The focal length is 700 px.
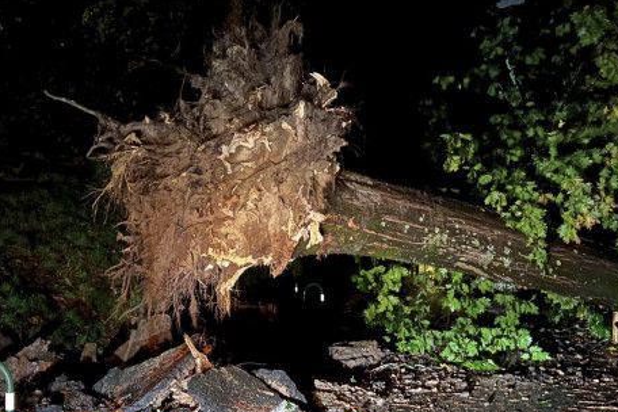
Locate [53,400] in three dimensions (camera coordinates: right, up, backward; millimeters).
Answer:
(-2646, -2018, -6924)

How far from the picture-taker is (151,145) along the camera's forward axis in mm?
7107

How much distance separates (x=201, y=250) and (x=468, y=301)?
3898 millimetres

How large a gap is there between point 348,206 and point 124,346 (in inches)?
131

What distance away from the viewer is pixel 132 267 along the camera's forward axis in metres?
7.68

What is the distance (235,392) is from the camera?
22.2 feet

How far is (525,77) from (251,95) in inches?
154

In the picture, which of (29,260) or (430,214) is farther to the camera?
(29,260)

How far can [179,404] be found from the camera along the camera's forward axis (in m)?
6.76

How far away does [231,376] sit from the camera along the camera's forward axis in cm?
690

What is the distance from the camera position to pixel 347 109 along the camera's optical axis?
719cm

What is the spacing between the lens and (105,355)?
8.65 metres

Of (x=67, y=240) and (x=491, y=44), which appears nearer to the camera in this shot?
(x=491, y=44)

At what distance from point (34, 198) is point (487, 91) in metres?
8.90

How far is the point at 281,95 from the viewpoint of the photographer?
7.06m

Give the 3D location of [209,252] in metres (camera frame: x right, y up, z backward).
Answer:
(-1.03, -0.48, -7.15)

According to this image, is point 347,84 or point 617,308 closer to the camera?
point 347,84

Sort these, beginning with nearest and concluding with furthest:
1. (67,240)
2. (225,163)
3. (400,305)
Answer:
1. (225,163)
2. (400,305)
3. (67,240)

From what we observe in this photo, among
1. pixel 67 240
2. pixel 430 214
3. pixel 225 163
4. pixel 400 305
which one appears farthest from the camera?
pixel 67 240

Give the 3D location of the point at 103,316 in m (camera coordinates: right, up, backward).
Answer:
(-2.98, -1.60, -9.85)

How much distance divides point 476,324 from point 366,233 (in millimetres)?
3124

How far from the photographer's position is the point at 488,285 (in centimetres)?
912

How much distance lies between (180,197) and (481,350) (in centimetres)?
472
